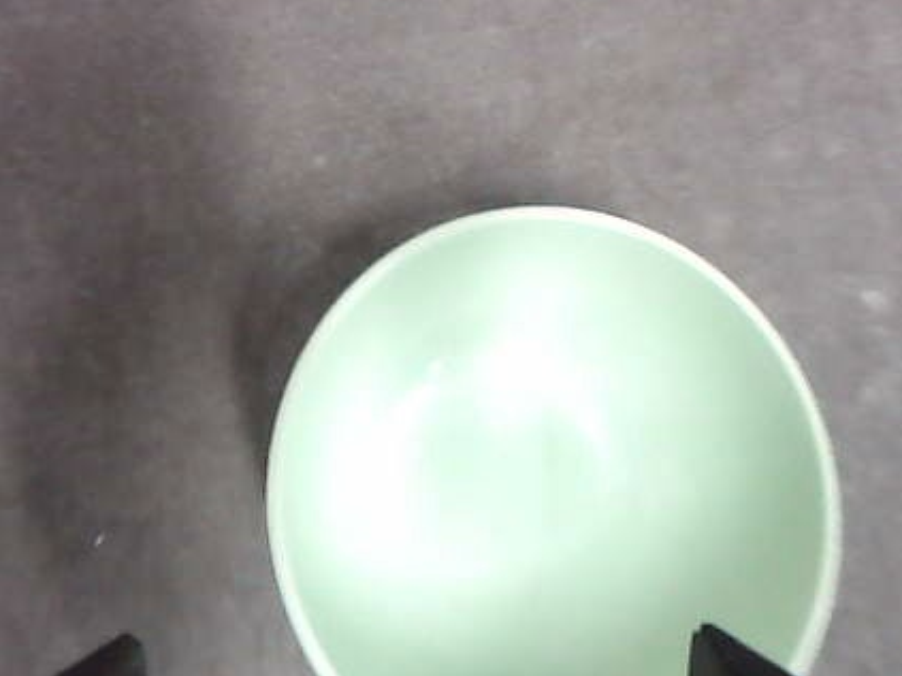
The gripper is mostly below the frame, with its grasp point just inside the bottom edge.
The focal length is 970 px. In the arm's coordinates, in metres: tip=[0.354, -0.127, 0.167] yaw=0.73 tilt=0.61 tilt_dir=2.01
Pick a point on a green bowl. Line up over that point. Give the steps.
Green bowl: pixel (549, 457)
Spot straight below the gripper: (345, 655)
Offset right in the picture ≈ 0.061 m
Offset up in the picture ≈ 0.054 m
Picture right, in the arm's axes = (cos(yaw), sin(yaw)) = (cos(0.73), sin(0.73)) = (0.745, 0.667)
Picture up, in the arm's axes = (-sin(yaw), cos(yaw)) = (-0.667, 0.745)
Move = offset right × picture right + offset up × picture up = 0.061 × (0.745, 0.667) + 0.054 × (-0.667, 0.745) = (0.009, 0.081) m
Target = tip + move = (0.354, -0.127) + (0.009, 0.081) = (0.363, -0.046) m
Distance to move = √(0.009² + 0.081²) = 0.081 m
Lined up before the move (within 0.02 m)? 0.081 ≥ 0.02, so no
